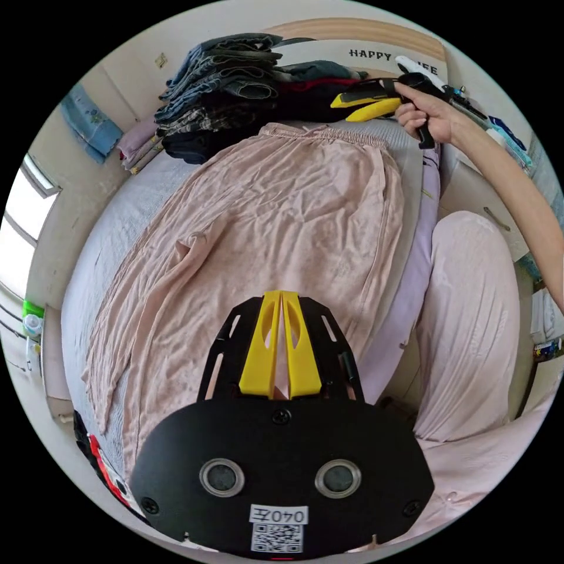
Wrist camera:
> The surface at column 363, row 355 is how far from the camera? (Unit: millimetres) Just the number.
158
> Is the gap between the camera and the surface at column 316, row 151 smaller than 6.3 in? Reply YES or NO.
NO.
